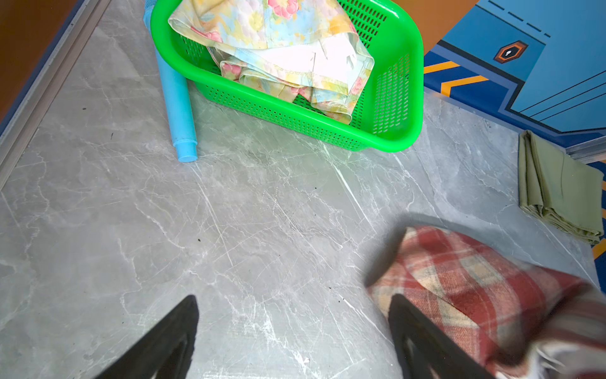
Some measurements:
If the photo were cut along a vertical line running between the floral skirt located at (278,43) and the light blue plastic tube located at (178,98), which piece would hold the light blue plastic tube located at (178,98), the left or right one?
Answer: Left.
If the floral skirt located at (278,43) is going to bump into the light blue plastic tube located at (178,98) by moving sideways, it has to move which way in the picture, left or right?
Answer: Left.
